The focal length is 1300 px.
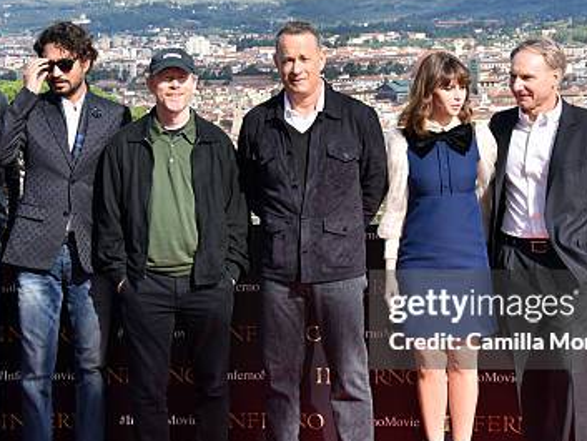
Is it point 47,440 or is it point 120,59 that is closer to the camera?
point 47,440

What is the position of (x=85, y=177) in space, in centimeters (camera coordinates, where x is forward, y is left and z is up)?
(405, 65, 14)

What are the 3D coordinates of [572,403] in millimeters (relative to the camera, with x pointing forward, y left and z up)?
(4049, -869, -569)

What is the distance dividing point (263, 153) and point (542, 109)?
0.86 m

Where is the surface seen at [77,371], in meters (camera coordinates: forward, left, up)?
(4.20, 0.70, -0.49)

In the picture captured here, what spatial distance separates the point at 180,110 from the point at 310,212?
504mm

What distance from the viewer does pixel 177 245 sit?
395cm

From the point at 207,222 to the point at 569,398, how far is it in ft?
4.12

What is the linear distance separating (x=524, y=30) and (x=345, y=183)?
7514 cm

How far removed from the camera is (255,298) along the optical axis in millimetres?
4478

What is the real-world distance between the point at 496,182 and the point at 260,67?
3172 centimetres

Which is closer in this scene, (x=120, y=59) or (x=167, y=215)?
(x=167, y=215)

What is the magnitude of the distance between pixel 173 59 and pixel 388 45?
5292 cm

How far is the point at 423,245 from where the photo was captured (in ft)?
12.9

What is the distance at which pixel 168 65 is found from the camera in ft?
12.7

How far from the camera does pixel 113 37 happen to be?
205 ft

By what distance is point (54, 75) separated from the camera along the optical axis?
4033mm

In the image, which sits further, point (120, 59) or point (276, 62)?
point (120, 59)

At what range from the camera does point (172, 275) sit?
13.0ft

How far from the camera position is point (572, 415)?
13.3 feet

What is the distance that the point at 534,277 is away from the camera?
3.96 meters
